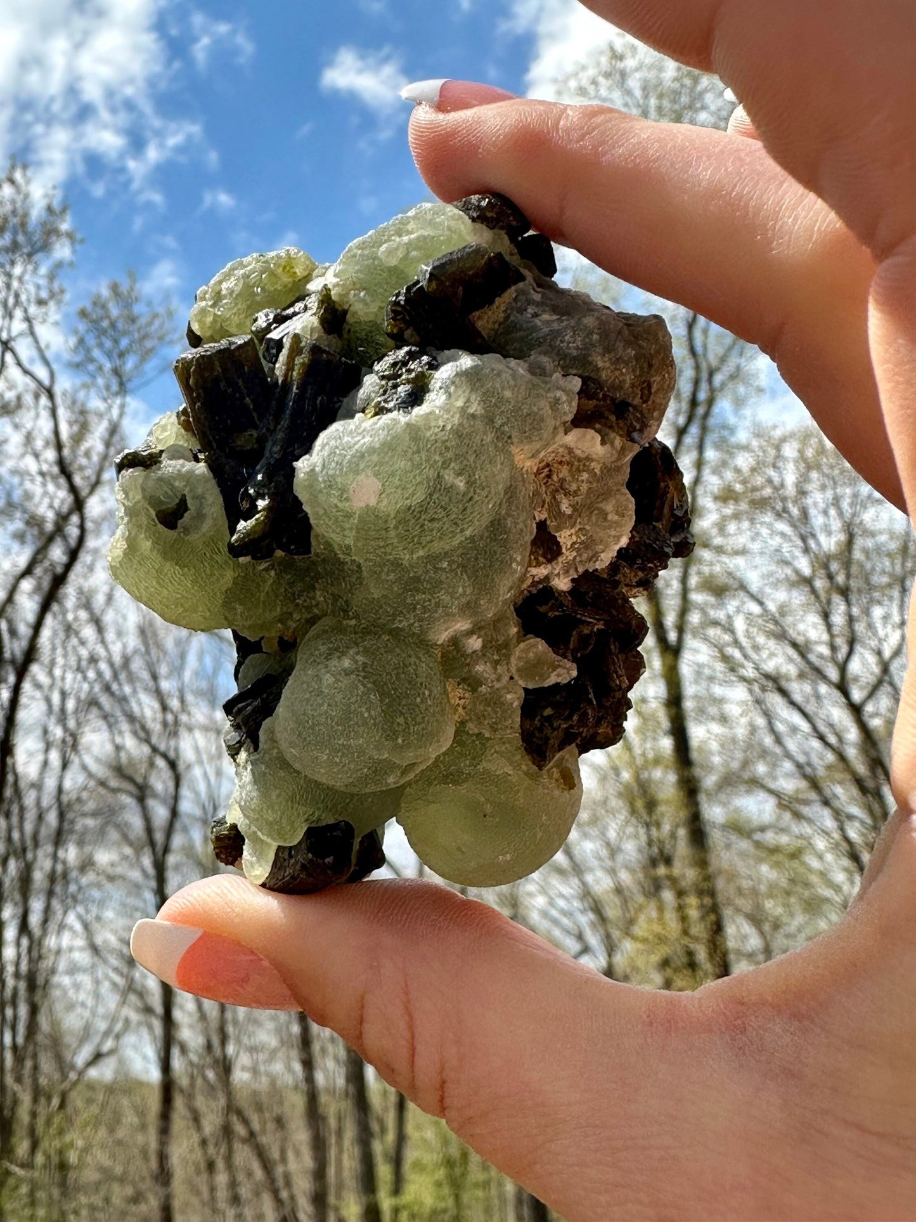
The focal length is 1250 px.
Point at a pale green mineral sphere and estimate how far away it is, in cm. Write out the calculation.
Pixel: (404, 483)
Edge pixels: (297, 495), (512, 468)
Apparent size = √((512 - 297)² + (495 - 468)²) = 217 px
Actual size ≈ 2.5 cm
Depth = focal length × actual size / apparent size = 1250 × 2.5 / 217 = 14.4 cm
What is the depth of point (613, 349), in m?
0.160
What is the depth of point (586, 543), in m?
0.162
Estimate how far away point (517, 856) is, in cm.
17.0
